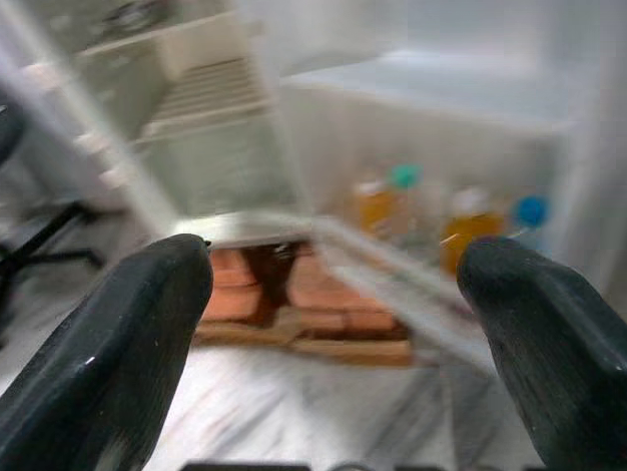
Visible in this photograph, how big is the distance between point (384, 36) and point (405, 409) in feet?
2.16

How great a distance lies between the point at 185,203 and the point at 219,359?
0.36 meters

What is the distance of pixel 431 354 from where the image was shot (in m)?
0.85

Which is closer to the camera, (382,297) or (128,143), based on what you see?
(382,297)

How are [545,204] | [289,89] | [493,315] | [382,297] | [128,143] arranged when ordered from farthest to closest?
[128,143]
[382,297]
[289,89]
[545,204]
[493,315]

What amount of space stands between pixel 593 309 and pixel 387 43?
1.341 feet

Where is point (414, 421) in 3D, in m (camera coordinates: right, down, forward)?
(0.187, 0.346, 0.765)

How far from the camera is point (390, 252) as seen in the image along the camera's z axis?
554mm

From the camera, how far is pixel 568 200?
323 mm

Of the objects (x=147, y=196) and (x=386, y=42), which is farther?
(x=147, y=196)

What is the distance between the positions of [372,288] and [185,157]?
18.78 inches

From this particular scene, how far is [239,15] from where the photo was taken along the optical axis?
431 mm

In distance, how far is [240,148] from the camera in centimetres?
81.7

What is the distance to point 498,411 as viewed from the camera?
0.73 m

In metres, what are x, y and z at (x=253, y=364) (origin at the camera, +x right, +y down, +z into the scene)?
(-0.134, 0.288, 0.921)

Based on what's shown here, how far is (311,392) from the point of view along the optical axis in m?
0.85

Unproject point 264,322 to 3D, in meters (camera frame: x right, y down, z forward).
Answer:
(-0.114, 0.203, 0.964)

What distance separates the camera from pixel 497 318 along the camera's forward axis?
90mm

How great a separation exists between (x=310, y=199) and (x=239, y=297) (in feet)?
1.54

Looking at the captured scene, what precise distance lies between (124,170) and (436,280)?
613mm

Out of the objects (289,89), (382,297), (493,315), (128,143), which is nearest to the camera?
(493,315)

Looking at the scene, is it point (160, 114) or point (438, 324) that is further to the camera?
point (160, 114)

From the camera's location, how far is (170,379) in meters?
0.08
